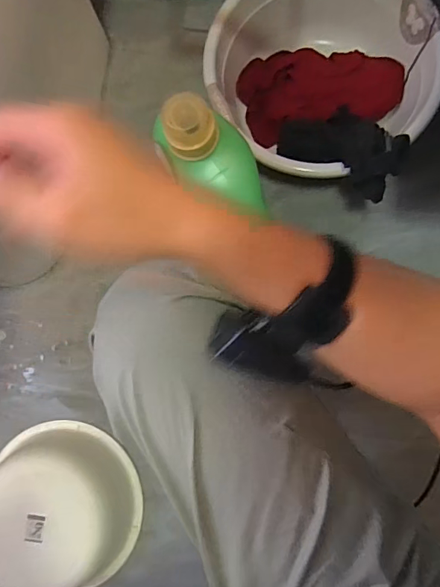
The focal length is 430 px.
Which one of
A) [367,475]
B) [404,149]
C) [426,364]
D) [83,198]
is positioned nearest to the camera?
[83,198]

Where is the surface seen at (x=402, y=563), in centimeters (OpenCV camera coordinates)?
(15.2, 22.5, 36.0)

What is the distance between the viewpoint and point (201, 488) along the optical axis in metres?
0.342

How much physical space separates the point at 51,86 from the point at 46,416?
1.909 ft

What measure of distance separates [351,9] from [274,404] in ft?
2.408

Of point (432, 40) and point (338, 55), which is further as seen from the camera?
point (338, 55)

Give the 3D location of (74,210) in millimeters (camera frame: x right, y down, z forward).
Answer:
(-71, -40, 212)

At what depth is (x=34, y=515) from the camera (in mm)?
693

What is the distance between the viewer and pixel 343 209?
2.616ft

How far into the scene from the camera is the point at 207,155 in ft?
1.741

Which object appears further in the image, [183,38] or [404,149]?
[183,38]

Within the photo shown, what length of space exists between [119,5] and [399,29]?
0.531 meters

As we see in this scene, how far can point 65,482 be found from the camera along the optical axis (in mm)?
712

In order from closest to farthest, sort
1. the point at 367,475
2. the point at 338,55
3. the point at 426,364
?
the point at 426,364 → the point at 367,475 → the point at 338,55

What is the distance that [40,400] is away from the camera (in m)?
0.837

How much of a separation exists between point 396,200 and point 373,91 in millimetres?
209

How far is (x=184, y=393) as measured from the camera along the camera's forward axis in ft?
1.046

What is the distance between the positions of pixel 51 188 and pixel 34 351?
70.7cm

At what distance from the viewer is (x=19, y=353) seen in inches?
33.36

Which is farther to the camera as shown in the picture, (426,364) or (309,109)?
(309,109)

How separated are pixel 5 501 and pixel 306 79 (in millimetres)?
887

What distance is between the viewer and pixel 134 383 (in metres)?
0.321

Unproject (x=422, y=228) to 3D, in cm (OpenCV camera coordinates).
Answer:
(36.3, -11.6, 76.6)
